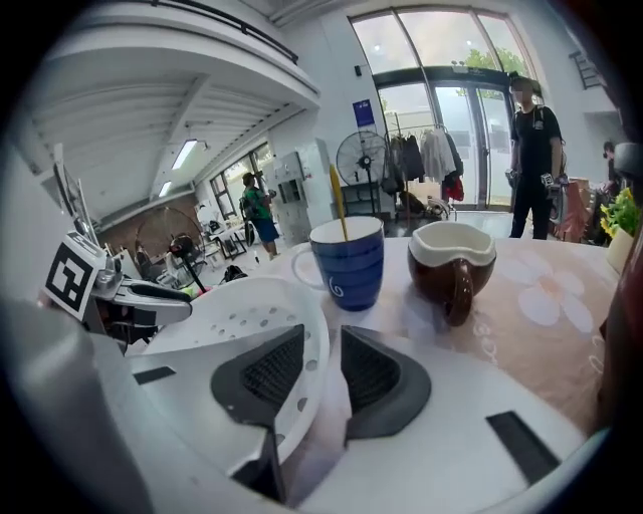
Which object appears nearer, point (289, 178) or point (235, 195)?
point (289, 178)

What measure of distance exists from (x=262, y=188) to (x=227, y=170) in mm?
1594

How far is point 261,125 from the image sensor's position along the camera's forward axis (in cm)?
261.1

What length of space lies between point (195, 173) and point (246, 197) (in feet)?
13.039

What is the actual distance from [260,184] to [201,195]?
3019mm

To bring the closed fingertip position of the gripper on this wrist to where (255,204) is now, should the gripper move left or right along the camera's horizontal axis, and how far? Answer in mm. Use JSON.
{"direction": "left", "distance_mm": 979}

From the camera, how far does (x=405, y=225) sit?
7.250 feet

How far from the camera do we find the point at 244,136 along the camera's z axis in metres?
2.867

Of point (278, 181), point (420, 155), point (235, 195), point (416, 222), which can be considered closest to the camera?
point (420, 155)

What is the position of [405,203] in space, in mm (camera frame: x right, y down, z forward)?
(1380, -816, 2229)

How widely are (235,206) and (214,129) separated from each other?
2.781 m

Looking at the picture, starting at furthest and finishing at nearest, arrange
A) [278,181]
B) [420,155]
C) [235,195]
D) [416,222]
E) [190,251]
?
[235,195], [278,181], [416,222], [420,155], [190,251]

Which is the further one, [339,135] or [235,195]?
[235,195]

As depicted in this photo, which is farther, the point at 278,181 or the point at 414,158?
the point at 278,181

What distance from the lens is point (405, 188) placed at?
2140mm

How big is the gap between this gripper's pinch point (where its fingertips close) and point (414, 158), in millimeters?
2625

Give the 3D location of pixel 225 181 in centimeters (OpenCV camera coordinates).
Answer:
(-314.6, -237.7, 425.1)

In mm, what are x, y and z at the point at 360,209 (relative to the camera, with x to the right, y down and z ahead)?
(729, -816, 2712)

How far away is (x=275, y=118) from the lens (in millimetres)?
2444

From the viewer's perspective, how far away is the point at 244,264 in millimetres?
3031

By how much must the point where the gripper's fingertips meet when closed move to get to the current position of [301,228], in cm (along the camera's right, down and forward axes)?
(-38.2, -56.0, 294.8)

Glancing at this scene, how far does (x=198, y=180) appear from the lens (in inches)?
169.19

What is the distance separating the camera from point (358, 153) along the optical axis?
2.325 metres

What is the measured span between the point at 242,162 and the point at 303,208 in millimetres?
2733

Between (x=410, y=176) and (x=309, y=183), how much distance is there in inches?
65.00

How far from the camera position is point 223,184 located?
14.165ft
